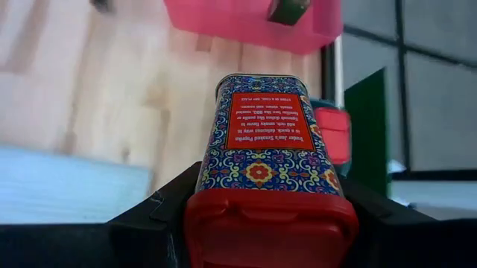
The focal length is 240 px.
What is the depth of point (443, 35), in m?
1.78
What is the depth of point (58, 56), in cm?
31.1
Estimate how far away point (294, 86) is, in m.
0.11
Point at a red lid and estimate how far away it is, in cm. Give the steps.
Pixel: (264, 229)
Opposite edges: (184, 228), (357, 228)
Size in pixels = 357 - 184 = 173 px
True size ~ 4.4 cm
Distance from the camera = focal length * true size / size in pixels = 240 * 4.4 / 173 = 6.1 cm
